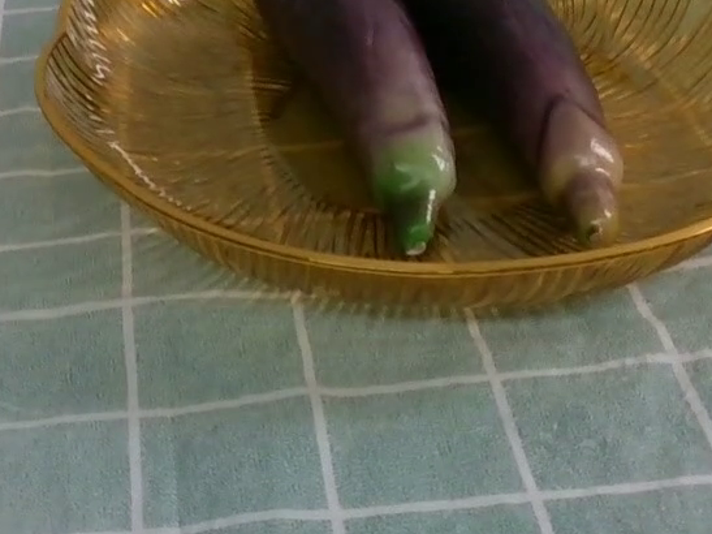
**depth of the point at (512, 280)**
12 in

**depth of the point at (458, 457)**
11 in

**depth of the point at (406, 46)**
15 in

**depth of the point at (595, 205)**
14 in

**depth of the point at (190, 481)**
11 in

**depth of the point at (575, 323)**
13 in

